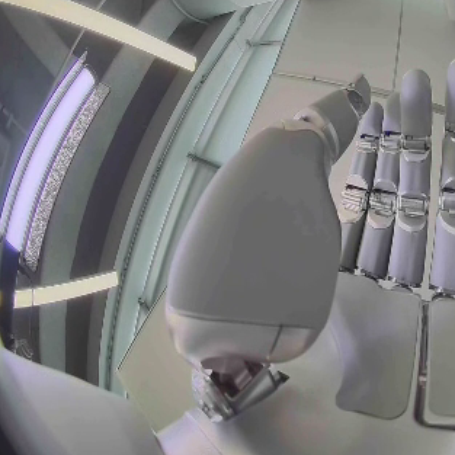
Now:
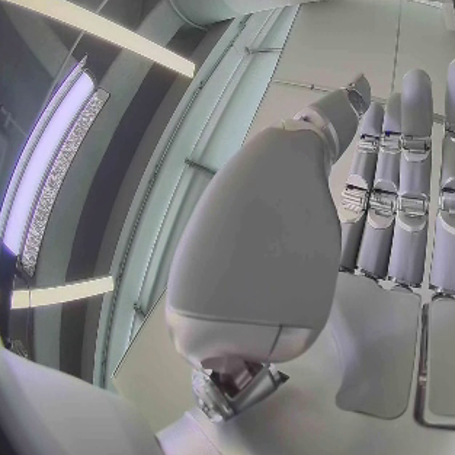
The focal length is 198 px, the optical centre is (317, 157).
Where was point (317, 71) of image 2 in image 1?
[319, 63]
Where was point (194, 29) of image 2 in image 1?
[194, 23]
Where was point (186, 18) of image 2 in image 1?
[187, 12]
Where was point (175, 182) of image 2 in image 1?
[178, 176]
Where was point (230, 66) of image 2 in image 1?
[231, 59]
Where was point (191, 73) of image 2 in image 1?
[192, 67]
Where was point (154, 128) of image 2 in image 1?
[157, 123]
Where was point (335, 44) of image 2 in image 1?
[336, 35]
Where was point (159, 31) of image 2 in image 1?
[159, 26]
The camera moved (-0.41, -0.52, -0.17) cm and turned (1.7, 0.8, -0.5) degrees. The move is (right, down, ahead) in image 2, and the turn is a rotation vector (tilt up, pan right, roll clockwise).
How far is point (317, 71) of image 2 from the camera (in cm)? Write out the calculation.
In image 1: (319, 63)
Lens distortion: too large to triangulate
Estimated depth ≈ 138.8 cm
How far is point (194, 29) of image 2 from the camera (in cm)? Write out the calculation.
In image 1: (194, 23)
Lens distortion: too large to triangulate
Estimated depth ≈ 172.1 cm
